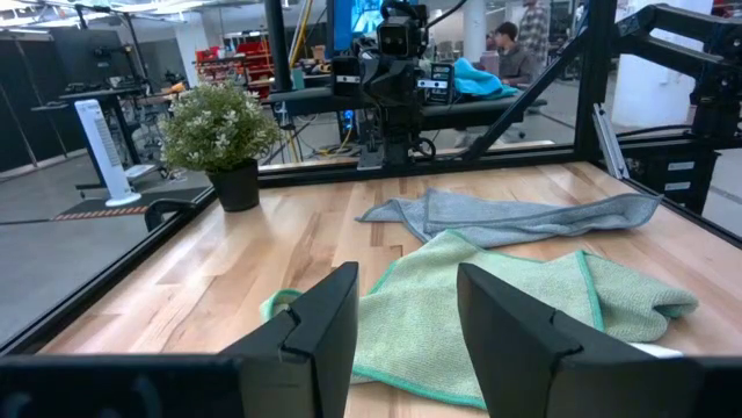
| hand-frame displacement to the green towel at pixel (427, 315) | 3.7 centimetres to the right, then 14.9 centimetres down, then 19.4 centimetres forward |
